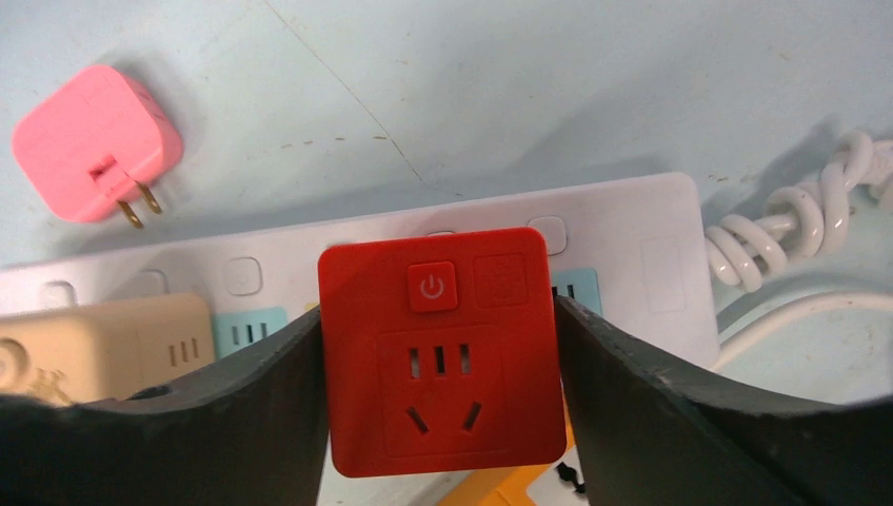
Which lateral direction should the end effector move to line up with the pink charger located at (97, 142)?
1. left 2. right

1.

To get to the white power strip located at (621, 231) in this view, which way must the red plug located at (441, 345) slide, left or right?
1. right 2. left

1.

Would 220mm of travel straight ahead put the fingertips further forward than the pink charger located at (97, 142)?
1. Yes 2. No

1.

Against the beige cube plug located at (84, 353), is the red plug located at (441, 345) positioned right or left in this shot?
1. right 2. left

1.

